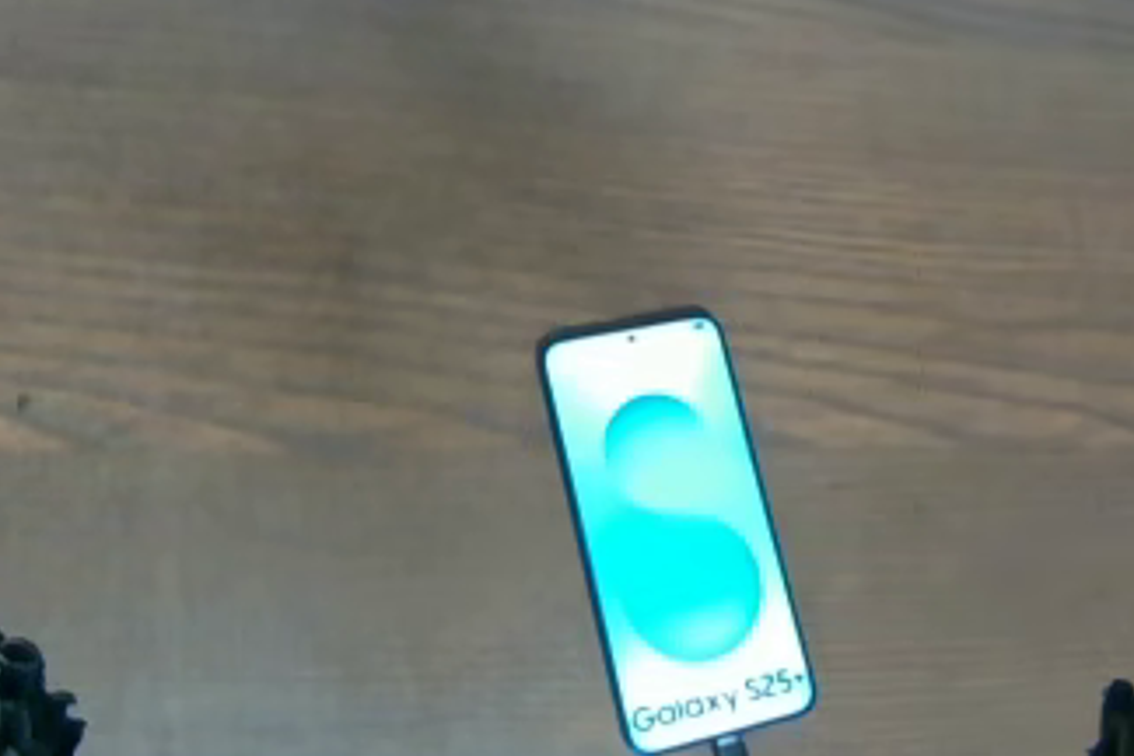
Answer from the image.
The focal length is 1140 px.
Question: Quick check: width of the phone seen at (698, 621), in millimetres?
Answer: 74 millimetres

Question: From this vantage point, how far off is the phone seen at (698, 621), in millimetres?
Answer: 418 millimetres

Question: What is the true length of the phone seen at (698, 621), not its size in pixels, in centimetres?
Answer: 15.8 centimetres

